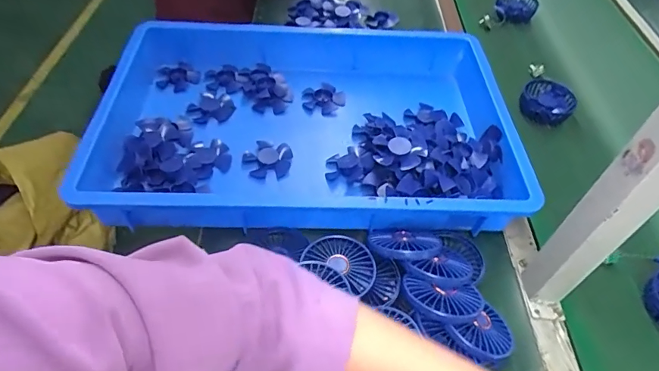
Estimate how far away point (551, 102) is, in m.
0.75
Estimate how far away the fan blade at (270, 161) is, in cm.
63.3
